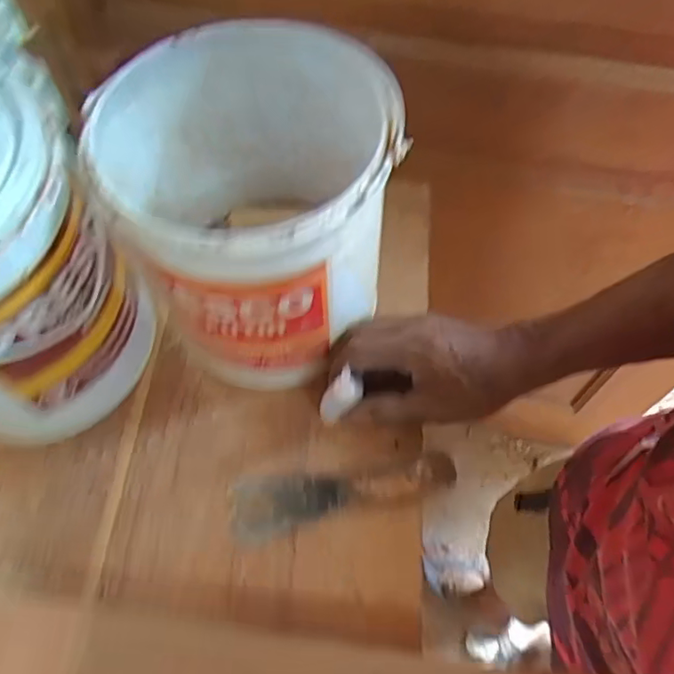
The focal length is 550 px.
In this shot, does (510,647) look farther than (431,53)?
Yes

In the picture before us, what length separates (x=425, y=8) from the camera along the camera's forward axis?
58.2 centimetres

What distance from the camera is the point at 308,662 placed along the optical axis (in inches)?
13.22

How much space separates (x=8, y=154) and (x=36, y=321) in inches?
3.76

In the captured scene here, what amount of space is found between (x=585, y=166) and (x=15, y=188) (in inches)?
23.65

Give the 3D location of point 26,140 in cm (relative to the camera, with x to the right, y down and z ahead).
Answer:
(-17.0, -10.8, 30.3)

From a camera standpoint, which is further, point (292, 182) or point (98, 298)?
point (292, 182)

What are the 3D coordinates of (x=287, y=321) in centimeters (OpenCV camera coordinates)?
(-3.2, -1.0, 35.7)

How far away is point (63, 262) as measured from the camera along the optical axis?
0.334 metres

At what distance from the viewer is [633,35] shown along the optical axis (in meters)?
0.526

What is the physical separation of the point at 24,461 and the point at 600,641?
1.519 ft

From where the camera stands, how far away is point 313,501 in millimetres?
404

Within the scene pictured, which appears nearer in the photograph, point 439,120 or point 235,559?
point 235,559

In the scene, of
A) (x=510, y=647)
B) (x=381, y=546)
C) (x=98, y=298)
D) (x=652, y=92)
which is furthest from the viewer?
(x=510, y=647)

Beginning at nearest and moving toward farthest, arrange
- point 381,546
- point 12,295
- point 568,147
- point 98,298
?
point 12,295 < point 98,298 < point 381,546 < point 568,147

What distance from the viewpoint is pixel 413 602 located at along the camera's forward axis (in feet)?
1.260

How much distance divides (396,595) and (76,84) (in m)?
0.674

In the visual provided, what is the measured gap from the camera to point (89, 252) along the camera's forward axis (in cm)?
35.5

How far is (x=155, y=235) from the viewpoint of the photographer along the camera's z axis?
0.941 feet

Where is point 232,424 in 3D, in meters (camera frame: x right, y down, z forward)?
(-0.081, 0.068, 0.431)

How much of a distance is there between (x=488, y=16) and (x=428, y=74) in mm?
100

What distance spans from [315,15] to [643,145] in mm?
398

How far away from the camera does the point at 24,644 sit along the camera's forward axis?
1.195ft
